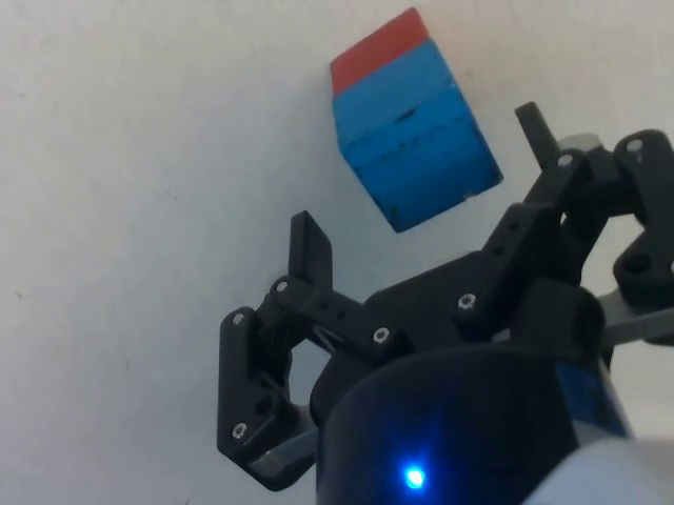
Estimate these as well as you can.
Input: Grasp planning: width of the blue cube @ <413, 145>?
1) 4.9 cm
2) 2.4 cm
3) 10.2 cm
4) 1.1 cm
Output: 1
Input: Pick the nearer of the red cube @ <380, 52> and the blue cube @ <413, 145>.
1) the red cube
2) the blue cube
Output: 2
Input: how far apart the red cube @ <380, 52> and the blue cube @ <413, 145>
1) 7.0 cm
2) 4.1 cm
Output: 1
